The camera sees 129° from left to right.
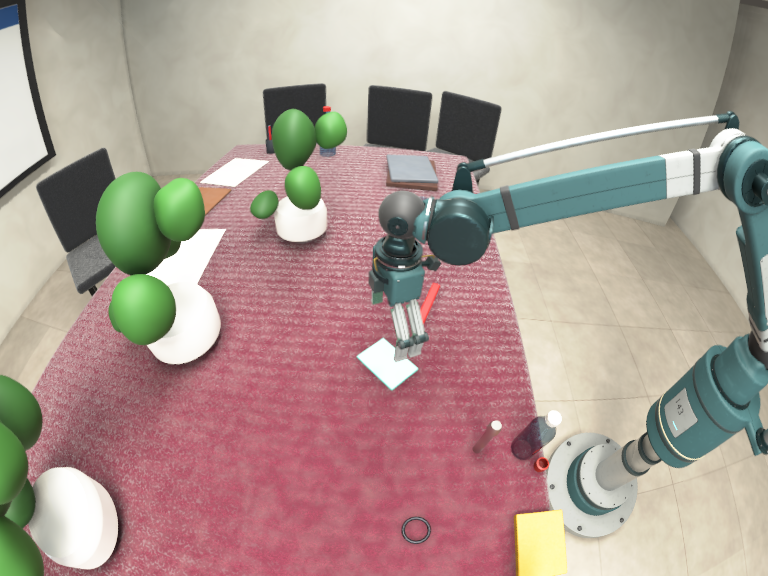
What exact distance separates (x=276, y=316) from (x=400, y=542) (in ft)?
2.344

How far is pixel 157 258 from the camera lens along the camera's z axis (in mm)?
659

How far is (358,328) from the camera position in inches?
38.99

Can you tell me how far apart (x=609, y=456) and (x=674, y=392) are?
535 mm

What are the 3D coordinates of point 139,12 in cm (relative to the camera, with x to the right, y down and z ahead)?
(-252.2, -284.2, 204.4)

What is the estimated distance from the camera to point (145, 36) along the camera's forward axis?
2249mm

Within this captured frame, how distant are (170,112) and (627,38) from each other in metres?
4.726

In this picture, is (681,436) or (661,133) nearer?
(681,436)

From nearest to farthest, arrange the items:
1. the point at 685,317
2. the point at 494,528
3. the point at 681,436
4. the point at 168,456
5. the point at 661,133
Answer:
1. the point at 494,528
2. the point at 168,456
3. the point at 681,436
4. the point at 685,317
5. the point at 661,133

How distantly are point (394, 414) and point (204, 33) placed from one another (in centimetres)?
361.3

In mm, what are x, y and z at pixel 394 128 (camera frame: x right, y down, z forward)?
(85, -1288, 2558)

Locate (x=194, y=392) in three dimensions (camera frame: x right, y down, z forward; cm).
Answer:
(-50.5, 27.9, 78.7)

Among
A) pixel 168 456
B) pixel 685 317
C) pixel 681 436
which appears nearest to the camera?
pixel 168 456

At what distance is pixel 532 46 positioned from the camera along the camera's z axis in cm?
230.3

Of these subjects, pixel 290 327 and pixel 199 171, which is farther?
pixel 199 171

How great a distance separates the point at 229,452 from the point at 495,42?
330.4 centimetres

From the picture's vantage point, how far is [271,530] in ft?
1.857

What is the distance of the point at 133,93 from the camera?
2.685 m

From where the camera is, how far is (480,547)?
1.835 ft

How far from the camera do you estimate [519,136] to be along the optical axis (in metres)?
2.930

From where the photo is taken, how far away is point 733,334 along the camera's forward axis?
6.608 feet

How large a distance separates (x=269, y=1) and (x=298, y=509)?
3498 millimetres
